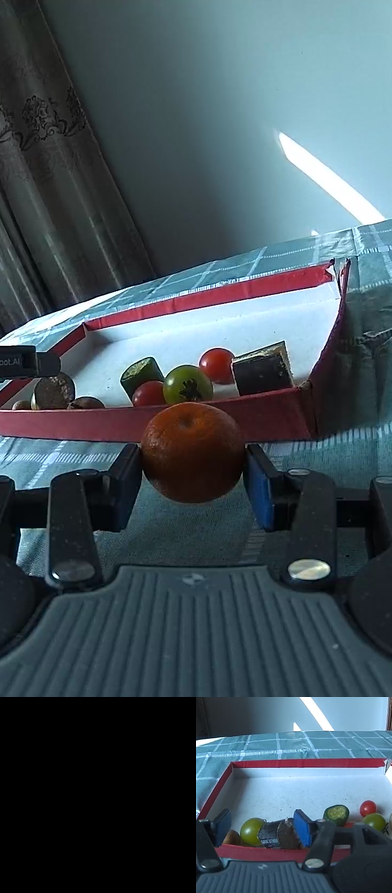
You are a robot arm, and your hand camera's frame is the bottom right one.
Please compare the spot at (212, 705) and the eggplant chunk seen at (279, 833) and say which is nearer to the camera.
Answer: the eggplant chunk seen at (279, 833)
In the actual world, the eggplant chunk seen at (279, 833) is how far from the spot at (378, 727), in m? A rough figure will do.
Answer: 1.05m
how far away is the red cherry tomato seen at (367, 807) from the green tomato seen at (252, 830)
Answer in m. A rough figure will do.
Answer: 0.16m
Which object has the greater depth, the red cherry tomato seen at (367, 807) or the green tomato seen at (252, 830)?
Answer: the red cherry tomato
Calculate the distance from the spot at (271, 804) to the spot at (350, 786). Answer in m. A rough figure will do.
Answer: 0.14m
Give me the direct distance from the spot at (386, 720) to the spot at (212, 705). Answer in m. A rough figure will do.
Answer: 1.14m
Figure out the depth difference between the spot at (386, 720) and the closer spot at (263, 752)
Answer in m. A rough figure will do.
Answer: 0.42m
